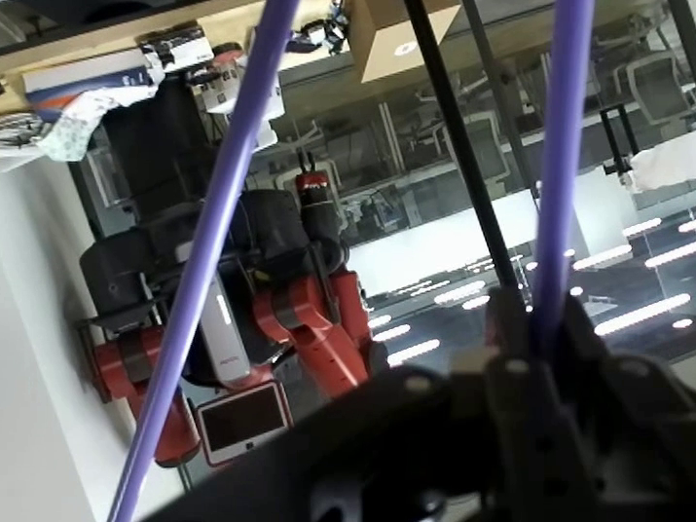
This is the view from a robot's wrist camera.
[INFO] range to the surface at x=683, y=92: 3.65 meters
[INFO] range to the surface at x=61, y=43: 1.42 meters
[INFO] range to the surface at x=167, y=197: 1.81 meters
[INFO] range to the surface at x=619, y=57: 4.03 meters
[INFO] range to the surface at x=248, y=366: 2.18 meters
